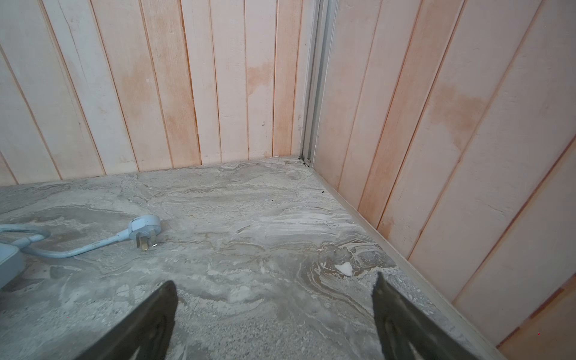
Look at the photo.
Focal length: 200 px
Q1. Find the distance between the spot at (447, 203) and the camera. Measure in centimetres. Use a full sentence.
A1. Measured from the camera, the spot at (447, 203) is 25.2cm away.

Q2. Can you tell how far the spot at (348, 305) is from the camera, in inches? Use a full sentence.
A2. The depth of the spot at (348, 305) is 8.5in.

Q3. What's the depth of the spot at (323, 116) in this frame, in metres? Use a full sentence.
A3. The distance between the lens and the spot at (323, 116) is 0.485m.

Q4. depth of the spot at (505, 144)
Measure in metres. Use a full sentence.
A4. The spot at (505, 144) lies at roughly 0.200m from the camera.

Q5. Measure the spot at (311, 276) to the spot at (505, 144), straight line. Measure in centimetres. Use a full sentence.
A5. The real-world distance between the spot at (311, 276) and the spot at (505, 144) is approximately 23.8cm.

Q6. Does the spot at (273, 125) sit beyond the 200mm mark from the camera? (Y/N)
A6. Y.

